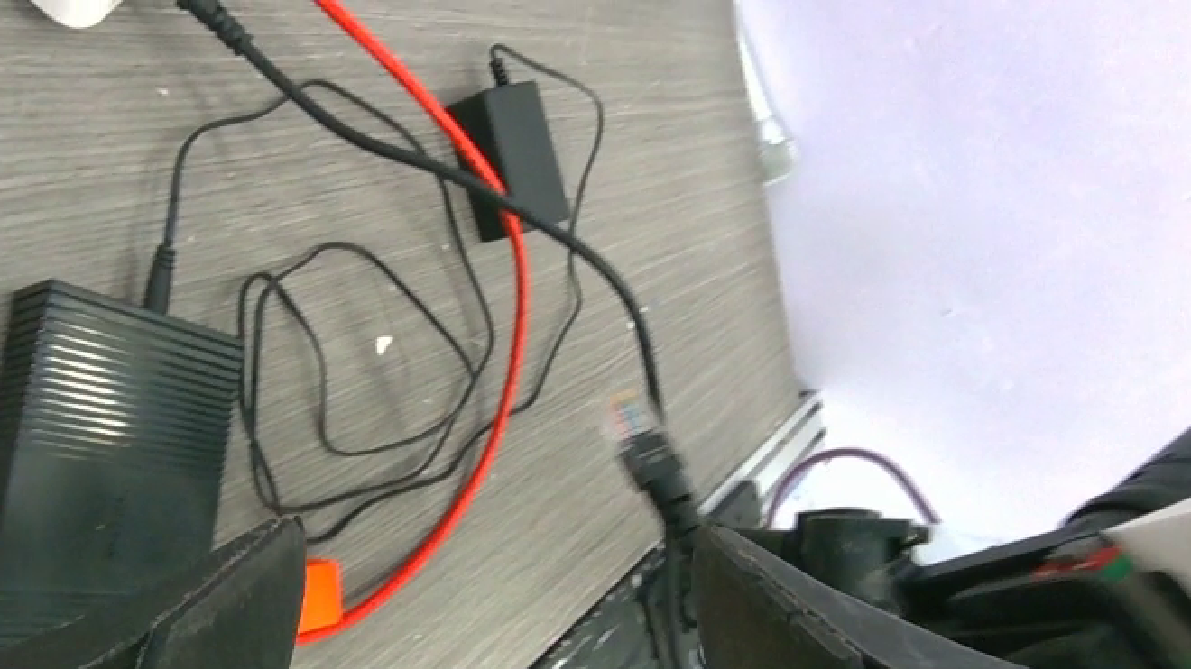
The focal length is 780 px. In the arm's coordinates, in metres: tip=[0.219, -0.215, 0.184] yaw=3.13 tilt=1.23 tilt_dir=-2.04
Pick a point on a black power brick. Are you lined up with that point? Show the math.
Black power brick: at (500, 116)
Spot straight below the gripper: (139, 536)
Offset right in the picture: about 0.159 m
Offset up in the picture: about 0.206 m
Picture right, in the arm's axes = (cos(yaw), sin(yaw)) = (cos(3.13), sin(3.13)) = (-1.000, 0.012)
Picture up, in the arm's axes = (-sin(yaw), cos(yaw)) = (-0.012, -1.000)
Move = offset right * picture right + offset up * picture up = 0.159 * (-1.000, 0.012) + 0.206 * (-0.012, -1.000) = (-0.161, -0.204) m
New position = tip + move = (0.219, -0.215) + (-0.161, -0.204) = (0.058, -0.419) m
Distance to move = sqrt((-0.161)^2 + (-0.204)^2) = 0.260 m
Lined up (within 0.02 m)? 0.260 >= 0.02, so no
